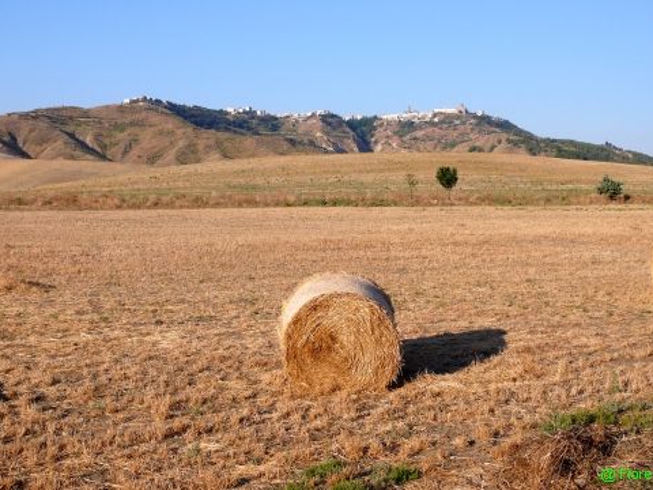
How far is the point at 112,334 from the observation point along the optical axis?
43.2 feet

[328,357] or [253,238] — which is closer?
[328,357]

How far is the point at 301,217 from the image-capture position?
141ft

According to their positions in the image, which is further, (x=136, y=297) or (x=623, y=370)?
(x=136, y=297)

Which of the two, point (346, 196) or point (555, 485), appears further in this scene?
point (346, 196)

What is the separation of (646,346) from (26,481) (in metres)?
8.55

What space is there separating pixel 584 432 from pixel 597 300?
955 centimetres

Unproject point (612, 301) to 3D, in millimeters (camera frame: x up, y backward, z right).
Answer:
(-1073, -16395, 5436)

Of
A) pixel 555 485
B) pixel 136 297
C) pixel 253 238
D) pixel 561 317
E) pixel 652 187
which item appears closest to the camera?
pixel 555 485

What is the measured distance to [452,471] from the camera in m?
7.18

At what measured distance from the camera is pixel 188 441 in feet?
26.2

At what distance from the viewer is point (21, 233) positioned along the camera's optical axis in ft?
109

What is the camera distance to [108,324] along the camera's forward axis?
45.8 feet

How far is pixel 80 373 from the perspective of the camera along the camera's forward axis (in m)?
10.6

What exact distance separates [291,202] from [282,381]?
4583 cm

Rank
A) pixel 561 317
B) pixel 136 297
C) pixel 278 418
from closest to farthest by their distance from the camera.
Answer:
pixel 278 418 < pixel 561 317 < pixel 136 297

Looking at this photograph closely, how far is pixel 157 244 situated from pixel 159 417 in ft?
67.1

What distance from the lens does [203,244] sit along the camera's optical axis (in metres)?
28.4

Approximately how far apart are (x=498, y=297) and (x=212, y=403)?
8998 mm

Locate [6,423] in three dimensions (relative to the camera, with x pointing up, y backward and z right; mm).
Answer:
(-1790, -8428, -3204)

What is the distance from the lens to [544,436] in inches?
290

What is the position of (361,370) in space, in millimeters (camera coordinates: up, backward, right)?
(-1462, -9925, 402)

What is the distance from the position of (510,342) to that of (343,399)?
377 cm
